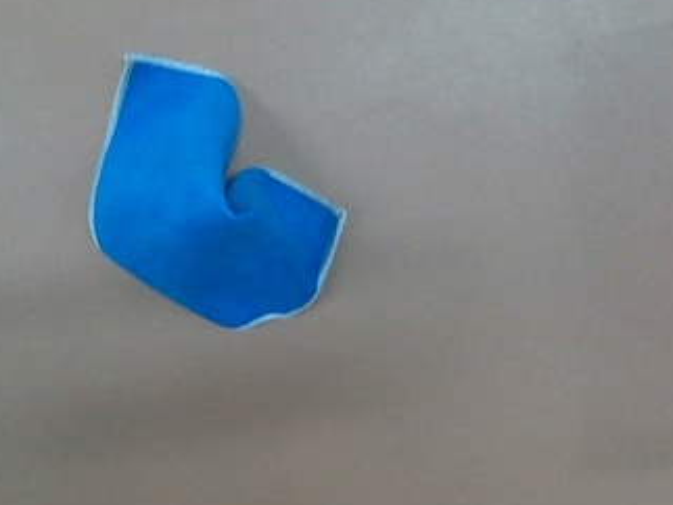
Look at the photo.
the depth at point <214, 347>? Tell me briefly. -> Around 63 cm.
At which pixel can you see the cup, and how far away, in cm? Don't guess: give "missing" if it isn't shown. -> missing
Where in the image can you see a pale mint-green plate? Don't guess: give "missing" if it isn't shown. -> missing
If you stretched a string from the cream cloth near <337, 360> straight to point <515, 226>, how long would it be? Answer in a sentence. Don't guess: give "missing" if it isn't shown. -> missing
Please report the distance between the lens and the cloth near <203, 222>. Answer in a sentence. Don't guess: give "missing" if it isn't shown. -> I'd say 54 cm.
